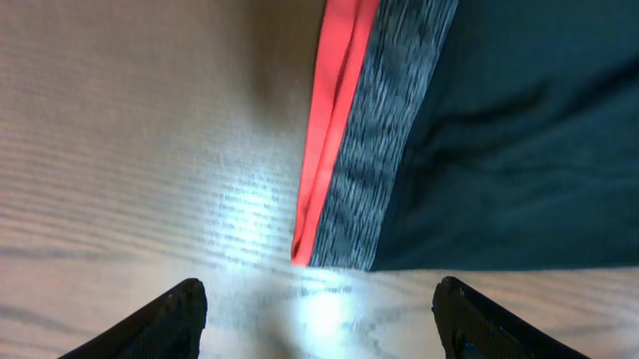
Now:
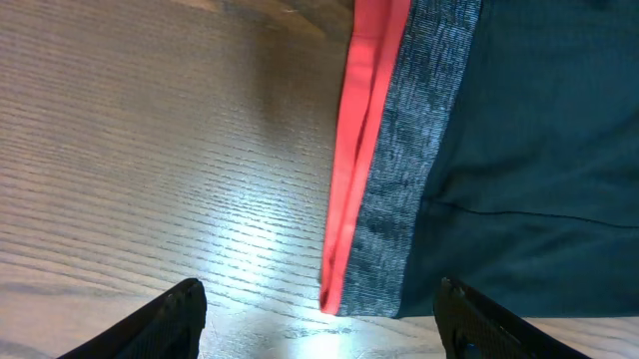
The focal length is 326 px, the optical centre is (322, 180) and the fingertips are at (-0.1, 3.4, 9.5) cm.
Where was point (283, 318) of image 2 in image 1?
[282, 277]
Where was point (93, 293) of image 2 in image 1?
[85, 256]
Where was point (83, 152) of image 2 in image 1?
[60, 105]
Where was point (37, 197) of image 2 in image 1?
[15, 156]
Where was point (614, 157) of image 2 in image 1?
[615, 102]
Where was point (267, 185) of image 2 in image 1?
[260, 139]
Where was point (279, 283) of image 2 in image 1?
[276, 241]
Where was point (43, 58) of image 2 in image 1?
out of view
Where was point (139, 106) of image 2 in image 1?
[117, 53]
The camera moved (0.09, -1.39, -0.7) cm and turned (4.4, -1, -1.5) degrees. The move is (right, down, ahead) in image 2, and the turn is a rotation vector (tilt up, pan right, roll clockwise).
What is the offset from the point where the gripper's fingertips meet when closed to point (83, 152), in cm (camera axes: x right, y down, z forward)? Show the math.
In image 1: (60, 105)
Lens distortion: small
Corrected for the turn = (60, 105) rotated by (-4.4, 1, 1.5) degrees = (75, 125)
Shift in y = 125 - 152 = -27 px
Pixels from centre = 125 - 180 = -55 px
Depth = (focal length × move down - pixels from centre × move ahead) / shift = (326 × (-1.39) - (-55) × (-0.7)) / (-27) = (-453.14 - 38.5) / (-27) = -491.64 / (-27) = 18.2 cm
Right of the camera ≈ -13.6 cm
Down from the camera ≈ -1.6 cm
Offset = (right, down, depth) - fingertips = (-13.6, -1.6, 18.2) - (-0.1, 3.4, 9.5) = (-13.5, -5.0, 8.7) cm
Would closing now pinch that exact spot? no
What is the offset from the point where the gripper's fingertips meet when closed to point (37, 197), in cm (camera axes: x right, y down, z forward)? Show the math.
In image 1: (15, 156)
Lens distortion: small
Corrected for the turn = (15, 156) rotated by (-4.4, 1, 1.5) degrees = (27, 173)
Shift in y = 173 - 197 = -24 px
Pixels from centre = 173 - 180 = -7 px
Depth = (focal length × move down - pixels from centre × move ahead) / shift = (326 × (-1.39) - (-7) × (-0.7)) / (-24) = (-453.14 - 4.9) / (-24) = -458.04 / (-24) = 19.1 cm
Right of the camera ≈ -17.0 cm
Down from the camera ≈ 1.1 cm
Offset = (right, down, depth) - fingertips = (-17.0, 1.1, 19.1) - (-0.1, 3.4, 9.5) = (-16.9, -2.3, 9.6) cm
Would closing now pinch that exact spot? no
